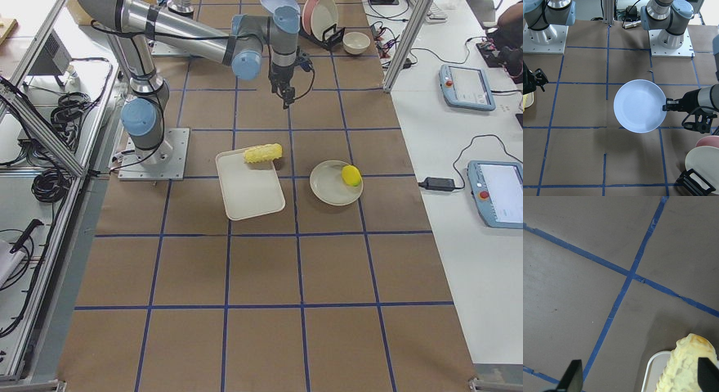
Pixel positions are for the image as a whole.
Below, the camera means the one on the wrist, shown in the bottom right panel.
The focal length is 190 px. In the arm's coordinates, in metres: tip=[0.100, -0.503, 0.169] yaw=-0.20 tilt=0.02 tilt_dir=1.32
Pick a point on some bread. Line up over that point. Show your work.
Bread: pixel (689, 367)
Where the gripper would land: (631, 317)
Error right in the picture ≈ 0.084 m
Error up in the picture ≈ -0.069 m
Picture right, in the arm's axes = (cos(yaw), sin(yaw)) = (cos(-0.20), sin(-0.20)) = (0.980, -0.199)
Picture up, in the arm's axes = (-sin(yaw), cos(yaw)) = (0.199, 0.980)
Move = error right × picture right + error up × picture up = 0.084 × (0.980, -0.199) + (-0.069) × (0.199, 0.980) = (0.069, -0.084) m
Goal = tip + move = (0.100, -0.503) + (0.069, -0.084) = (0.169, -0.587) m
Distance to move = √(0.069² + (-0.084)²) = 0.109 m
Lined up to begin with (within 0.02 m)? 0.109 ≥ 0.02, so no
